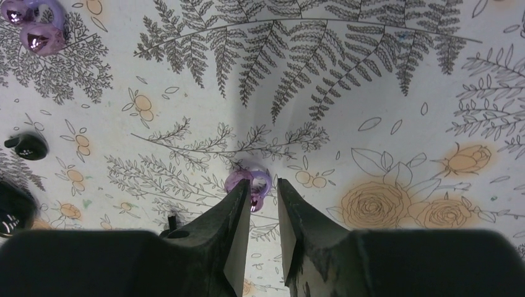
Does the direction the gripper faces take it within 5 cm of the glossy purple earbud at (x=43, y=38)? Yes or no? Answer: no
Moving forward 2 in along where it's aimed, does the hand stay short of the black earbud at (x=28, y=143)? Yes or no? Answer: no
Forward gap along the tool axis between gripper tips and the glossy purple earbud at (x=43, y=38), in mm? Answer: approx. 48 mm
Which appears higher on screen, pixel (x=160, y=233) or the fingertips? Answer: the fingertips
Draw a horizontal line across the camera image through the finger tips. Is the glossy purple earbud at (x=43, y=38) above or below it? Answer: above
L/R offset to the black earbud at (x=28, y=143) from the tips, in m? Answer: left 0.159 m
